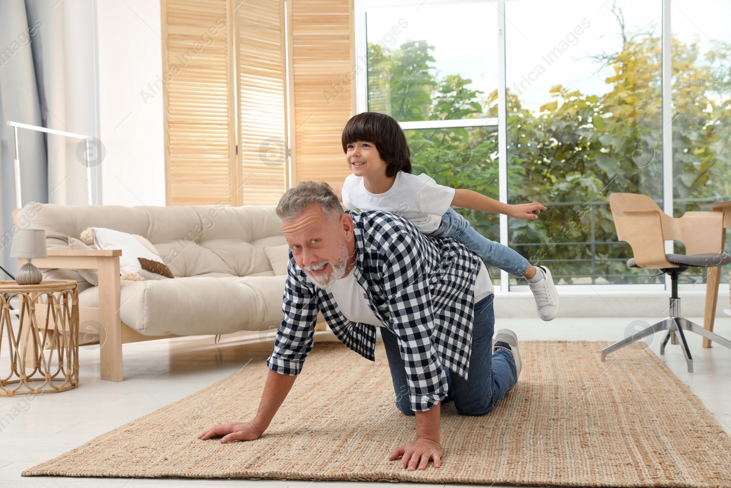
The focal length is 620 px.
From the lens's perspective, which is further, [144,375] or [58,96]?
[58,96]

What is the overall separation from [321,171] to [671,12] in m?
2.99

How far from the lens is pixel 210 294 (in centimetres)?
274

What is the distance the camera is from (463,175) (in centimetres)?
521

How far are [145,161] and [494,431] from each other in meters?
4.12

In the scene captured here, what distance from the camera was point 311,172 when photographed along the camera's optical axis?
15.6 feet

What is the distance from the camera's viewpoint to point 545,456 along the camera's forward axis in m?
1.52

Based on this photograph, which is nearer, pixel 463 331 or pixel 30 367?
pixel 463 331

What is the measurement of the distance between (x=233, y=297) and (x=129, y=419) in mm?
899

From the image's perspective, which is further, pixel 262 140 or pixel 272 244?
pixel 262 140

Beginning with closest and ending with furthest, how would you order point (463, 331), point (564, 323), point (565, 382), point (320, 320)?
point (463, 331), point (565, 382), point (320, 320), point (564, 323)

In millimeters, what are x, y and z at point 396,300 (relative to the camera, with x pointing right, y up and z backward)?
(73, -131, -1449)

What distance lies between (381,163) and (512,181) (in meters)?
3.42

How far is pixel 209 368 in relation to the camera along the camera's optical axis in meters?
2.92

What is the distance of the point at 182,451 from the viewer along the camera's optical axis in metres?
1.60

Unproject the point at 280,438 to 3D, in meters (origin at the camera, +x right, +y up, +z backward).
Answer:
(-0.23, -0.53, -1.70)

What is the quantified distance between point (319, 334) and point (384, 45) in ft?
8.62

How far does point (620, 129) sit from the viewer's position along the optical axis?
4.96 m

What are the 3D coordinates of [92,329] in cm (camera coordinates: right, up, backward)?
(-118, -37, -269)

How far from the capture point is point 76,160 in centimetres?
498

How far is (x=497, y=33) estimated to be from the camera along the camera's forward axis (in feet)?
16.6

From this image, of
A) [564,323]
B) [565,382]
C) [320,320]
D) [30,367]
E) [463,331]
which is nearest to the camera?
[463,331]

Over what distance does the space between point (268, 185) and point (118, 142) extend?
1358mm
